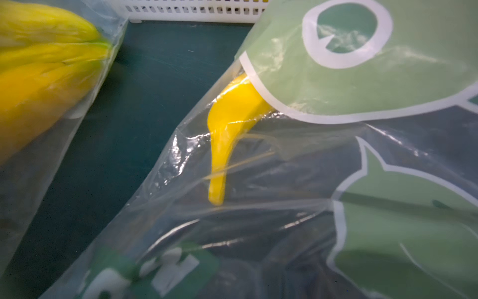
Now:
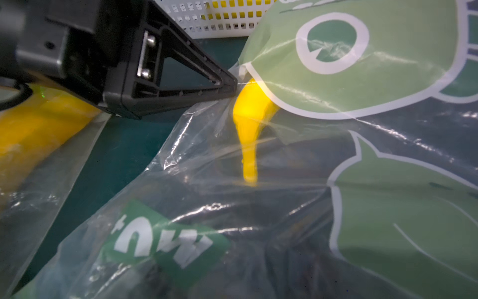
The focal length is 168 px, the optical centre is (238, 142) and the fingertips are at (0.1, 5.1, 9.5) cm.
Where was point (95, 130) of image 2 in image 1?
[67, 131]
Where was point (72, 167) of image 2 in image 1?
[39, 179]
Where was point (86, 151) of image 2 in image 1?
[55, 158]
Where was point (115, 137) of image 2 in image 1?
[93, 139]
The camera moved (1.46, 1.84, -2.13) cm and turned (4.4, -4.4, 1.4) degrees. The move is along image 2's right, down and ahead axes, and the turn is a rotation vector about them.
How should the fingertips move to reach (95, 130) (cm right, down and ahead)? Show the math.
Match in image 1: (67, 131)
Lens distortion: small
Corrected for the turn = (67, 131) rotated by (-4.4, 4.4, -1.4) degrees = (92, 148)
Parallax in y = 148 - 130 = 18 px
Pixels from centre = 148 - 142 = 6 px
Depth = (focal length * move down - pixels from centre * move ahead) / parallax = (168 * 1.84 - 6 * (-2.13)) / 18 = (309.12 - (-12.78)) / 18 = 321.9 / 18 = 17.9 cm
Right of the camera = (x - centre x) * depth / focal length = (95 - 238) * 17.9 / 168 = -15.2 cm
Down from the camera = (y - centre y) * depth / focal length = (130 - 142) * 17.9 / 168 = -1.3 cm
From the fingertips = (right, down, depth) - fingertips = (-15.2, -1.3, 17.9) - (0.1, 5.1, 9.5) = (-15.3, -6.4, 8.4) cm
Would closing now pinch that exact spot? no
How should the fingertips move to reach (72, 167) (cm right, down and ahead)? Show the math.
Match in image 1: (39, 179)
Lens distortion: small
Corrected for the turn = (39, 179) rotated by (-4.4, 4.4, -1.4) degrees = (65, 194)
Parallax in y = 194 - 167 = 27 px
Pixels from centre = 194 - 142 = 52 px
Depth = (focal length * move down - pixels from centre * move ahead) / parallax = (168 * 1.84 - 52 * (-2.13)) / 27 = (309.12 - (-110.76)) / 27 = 419.88 / 27 = 15.6 cm
Right of the camera = (x - centre x) * depth / focal length = (72 - 238) * 15.6 / 168 = -15.4 cm
Down from the camera = (y - centre y) * depth / focal length = (167 - 142) * 15.6 / 168 = 2.3 cm
From the fingertips = (right, down, depth) - fingertips = (-15.4, 2.3, 15.6) - (0.1, 5.1, 9.5) = (-15.5, -2.8, 6.1) cm
Would closing now pinch that exact spot? no
